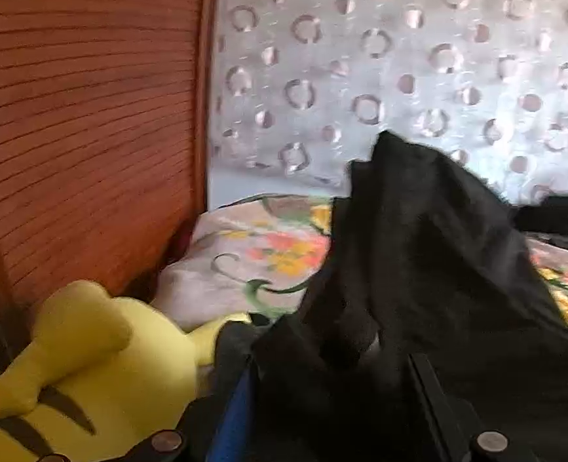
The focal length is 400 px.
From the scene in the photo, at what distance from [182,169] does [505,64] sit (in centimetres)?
141.4

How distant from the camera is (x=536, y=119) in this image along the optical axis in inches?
59.68

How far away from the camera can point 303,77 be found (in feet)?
5.688

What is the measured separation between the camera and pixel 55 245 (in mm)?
572

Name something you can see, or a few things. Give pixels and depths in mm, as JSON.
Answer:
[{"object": "wooden wardrobe", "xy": [12, 88], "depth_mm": 426}, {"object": "yellow plush toy", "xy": [77, 370], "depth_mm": 340}]

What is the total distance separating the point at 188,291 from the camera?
2.306 ft

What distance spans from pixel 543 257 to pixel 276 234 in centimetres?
80.6

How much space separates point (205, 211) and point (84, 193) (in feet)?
1.745

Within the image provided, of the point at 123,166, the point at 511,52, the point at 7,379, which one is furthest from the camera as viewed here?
the point at 511,52

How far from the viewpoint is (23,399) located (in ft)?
0.939

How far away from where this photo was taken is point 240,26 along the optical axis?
1.716 metres

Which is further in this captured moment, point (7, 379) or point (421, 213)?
point (7, 379)

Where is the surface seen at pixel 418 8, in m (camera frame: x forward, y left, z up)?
(1.489, -0.538, 0.966)

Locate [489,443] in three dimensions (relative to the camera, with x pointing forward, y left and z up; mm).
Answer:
(65, -40, -42)

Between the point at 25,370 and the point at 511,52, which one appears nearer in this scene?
the point at 25,370

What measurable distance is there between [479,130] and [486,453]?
72.02 inches

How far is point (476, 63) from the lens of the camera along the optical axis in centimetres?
151.3

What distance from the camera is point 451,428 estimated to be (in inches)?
2.93
